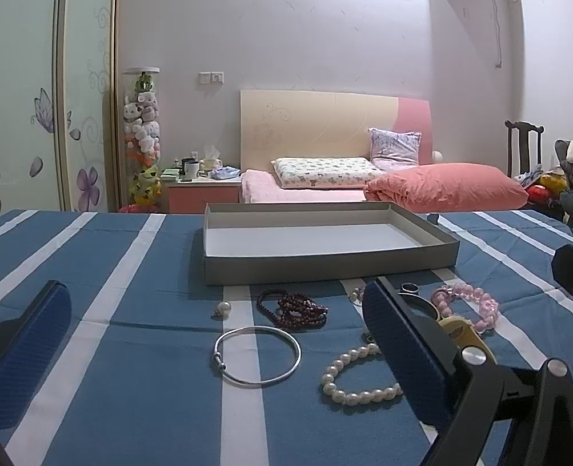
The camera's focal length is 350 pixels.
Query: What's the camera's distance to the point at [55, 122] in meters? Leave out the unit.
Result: 1.29
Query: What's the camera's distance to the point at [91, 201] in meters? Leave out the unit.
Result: 1.77
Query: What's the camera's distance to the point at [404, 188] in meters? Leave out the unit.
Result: 1.38
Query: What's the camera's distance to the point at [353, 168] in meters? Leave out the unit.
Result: 2.12
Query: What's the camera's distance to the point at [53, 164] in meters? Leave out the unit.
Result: 1.32
